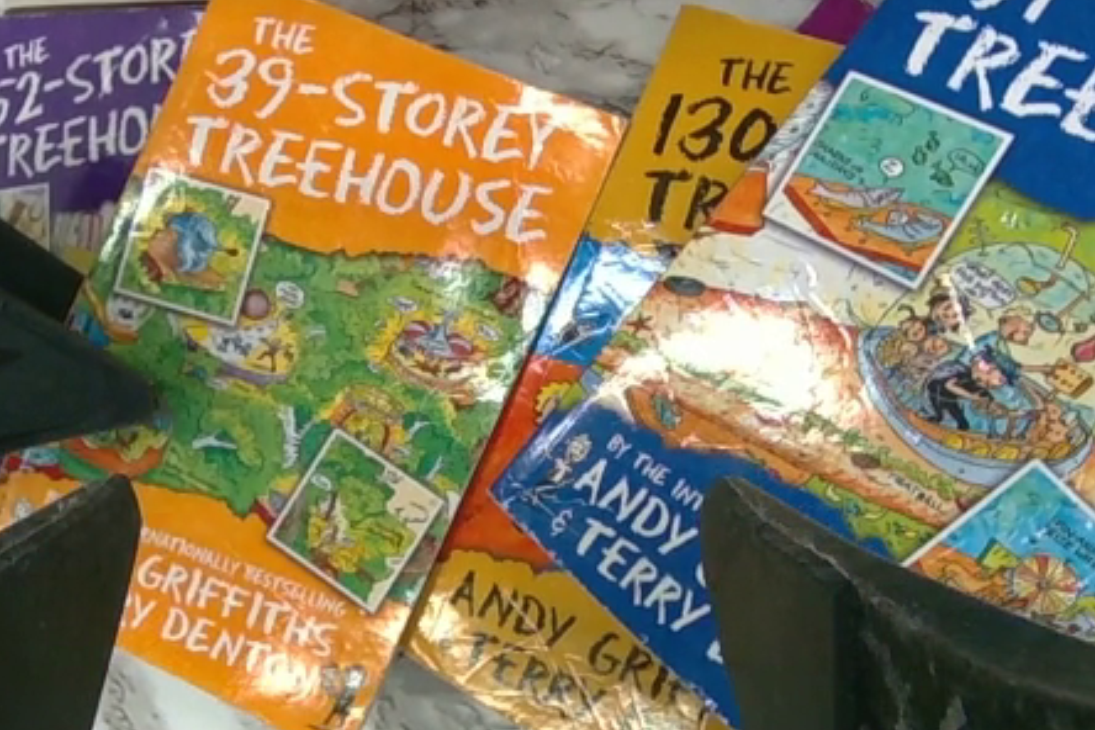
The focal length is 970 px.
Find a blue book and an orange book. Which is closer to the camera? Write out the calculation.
Blue book: at (977, 289), depth ≈ 20.5 cm
Orange book: at (353, 208), depth ≈ 27.6 cm
Depths: 20.5 < 27.6
Closer to the camera: blue book
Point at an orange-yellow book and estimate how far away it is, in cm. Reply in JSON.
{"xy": [511, 627], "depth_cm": 26.3}
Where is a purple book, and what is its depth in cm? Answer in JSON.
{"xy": [67, 80], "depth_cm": 33.2}
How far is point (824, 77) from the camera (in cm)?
22.5
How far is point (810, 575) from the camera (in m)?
0.103
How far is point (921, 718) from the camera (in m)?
0.079
